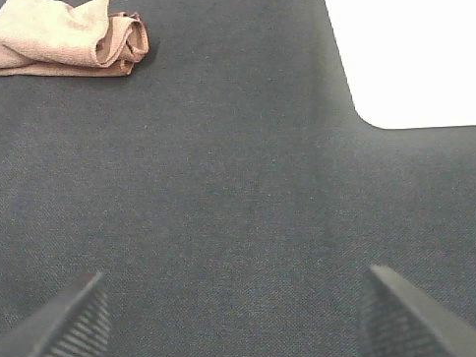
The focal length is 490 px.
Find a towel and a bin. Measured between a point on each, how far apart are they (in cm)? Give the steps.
Towel: at (63, 34), depth ≈ 51.8 cm
Bin: at (437, 37), depth ≈ 49.2 cm
Gap across the image ≈ 37.9 cm
Depth gap = 51.8 − 49.2 = 2.6 cm
Straight-line distance = √(gap across the image² + depth gap²) = √(37.9² + 2.6²) = 38.0 cm
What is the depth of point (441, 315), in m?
0.093
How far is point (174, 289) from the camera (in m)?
0.385
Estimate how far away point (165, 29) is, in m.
0.601
